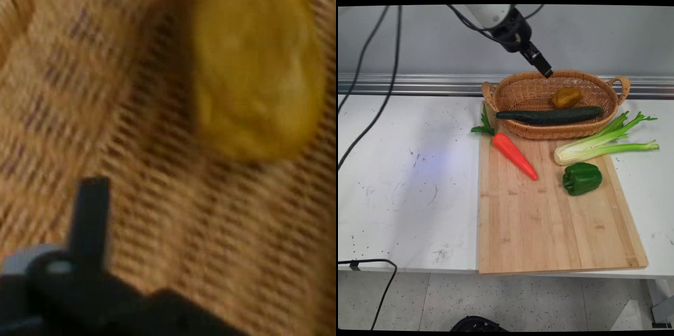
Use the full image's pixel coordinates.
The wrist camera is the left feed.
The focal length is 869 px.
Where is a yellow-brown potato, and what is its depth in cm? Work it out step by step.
Pixel: (255, 69)
Endpoints: (189, 51), (324, 43)
Size in pixels = √((324 − 189)² + (51 − 43)²) = 135 px
Actual size ≈ 5.3 cm
Depth = focal length × actual size ÷ size in pixels = 869 × 5.3 ÷ 135 = 34.1 cm
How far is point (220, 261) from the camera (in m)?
0.352
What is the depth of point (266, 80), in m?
0.328
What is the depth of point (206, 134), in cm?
33.5
